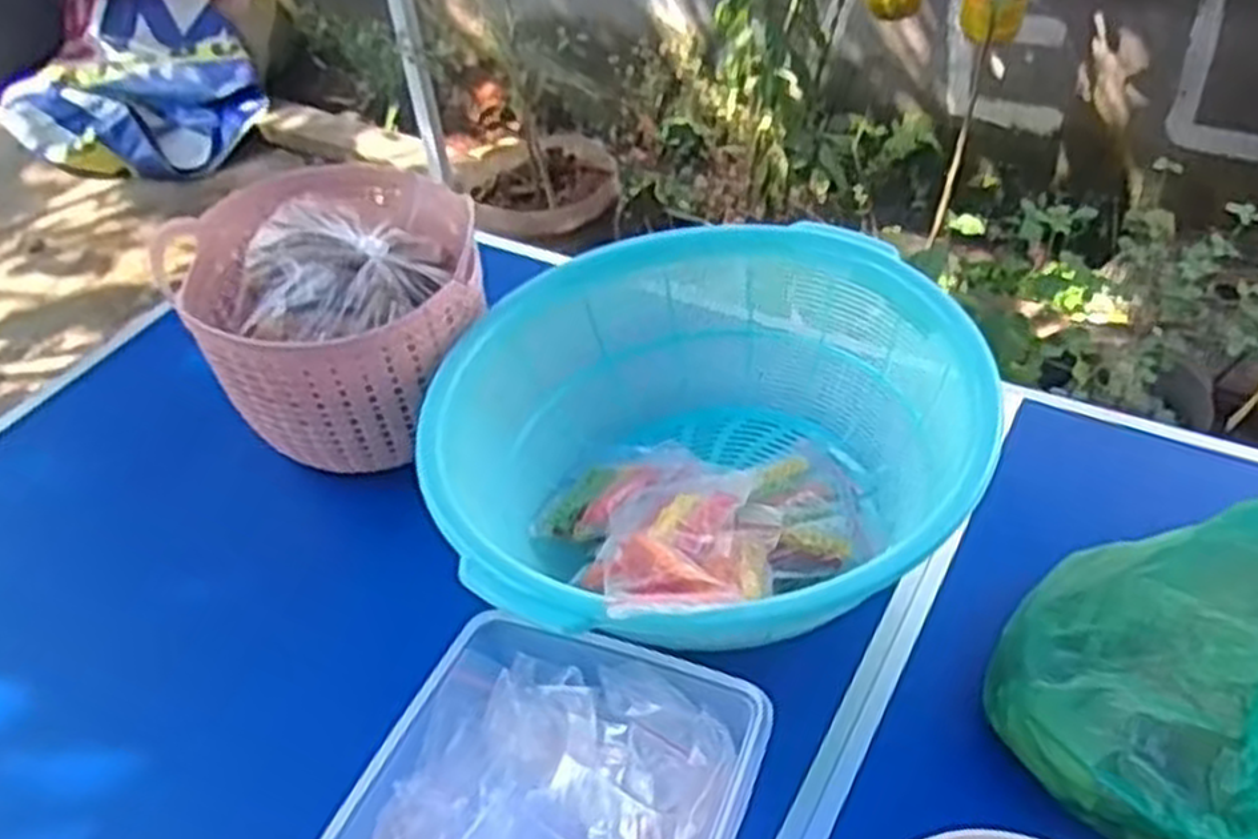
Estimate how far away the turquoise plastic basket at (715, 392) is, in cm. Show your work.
Endpoints: (417, 435), (1003, 435)
True span ≈ 33.9 cm
Apparent span = 1003 - 417 = 586 px
Focal length ≈ 1040 px
Distance from the camera = focal length × true span / apparent span = 1040 × 33.9 / 586 = 60.2 cm
